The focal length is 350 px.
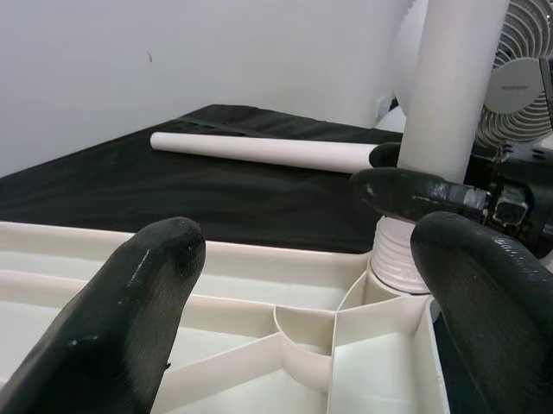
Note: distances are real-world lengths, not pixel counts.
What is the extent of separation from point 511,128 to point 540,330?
1.650 ft

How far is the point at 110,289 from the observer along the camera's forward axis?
0.062m

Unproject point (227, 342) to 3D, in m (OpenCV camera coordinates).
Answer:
(-0.031, 0.080, 0.206)

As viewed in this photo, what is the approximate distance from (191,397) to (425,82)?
0.625 feet

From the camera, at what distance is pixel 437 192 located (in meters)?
0.157

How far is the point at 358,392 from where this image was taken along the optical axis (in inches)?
6.97

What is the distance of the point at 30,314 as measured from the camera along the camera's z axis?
0.761ft

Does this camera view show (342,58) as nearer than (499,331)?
No

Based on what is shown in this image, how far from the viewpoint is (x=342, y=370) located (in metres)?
0.187

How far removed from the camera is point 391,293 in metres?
0.202

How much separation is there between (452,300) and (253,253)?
170 mm

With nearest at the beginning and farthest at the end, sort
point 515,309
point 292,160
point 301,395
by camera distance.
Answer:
1. point 515,309
2. point 301,395
3. point 292,160

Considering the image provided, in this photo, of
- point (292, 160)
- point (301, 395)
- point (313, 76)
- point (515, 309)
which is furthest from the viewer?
point (313, 76)

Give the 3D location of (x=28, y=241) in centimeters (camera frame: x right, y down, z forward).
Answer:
(-19.9, 2.7, 27.5)

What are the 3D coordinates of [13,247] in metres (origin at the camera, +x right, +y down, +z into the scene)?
(-0.213, 0.033, 0.279)

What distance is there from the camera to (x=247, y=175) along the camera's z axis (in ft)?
1.259

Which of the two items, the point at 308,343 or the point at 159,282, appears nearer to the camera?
the point at 159,282

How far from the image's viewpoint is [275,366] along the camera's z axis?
0.189m

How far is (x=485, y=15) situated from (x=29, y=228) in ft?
1.051

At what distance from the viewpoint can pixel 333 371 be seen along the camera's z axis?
0.609 ft

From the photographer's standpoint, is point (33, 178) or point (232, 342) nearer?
point (232, 342)

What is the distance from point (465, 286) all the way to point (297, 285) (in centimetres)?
17.5

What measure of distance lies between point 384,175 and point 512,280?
0.363 ft
